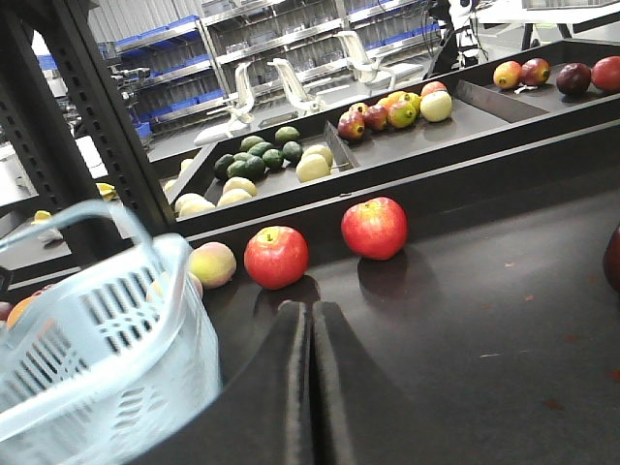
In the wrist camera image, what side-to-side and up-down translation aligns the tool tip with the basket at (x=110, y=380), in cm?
left: 13.9, down: 16.2

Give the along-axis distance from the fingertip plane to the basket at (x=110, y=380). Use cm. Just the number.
18.4

